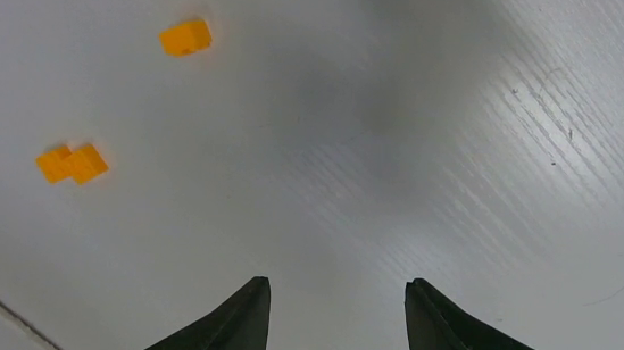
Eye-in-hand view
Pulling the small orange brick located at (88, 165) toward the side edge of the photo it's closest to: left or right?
left
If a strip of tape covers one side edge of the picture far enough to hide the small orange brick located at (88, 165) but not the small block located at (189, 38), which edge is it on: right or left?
left
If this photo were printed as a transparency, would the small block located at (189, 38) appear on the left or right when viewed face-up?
left
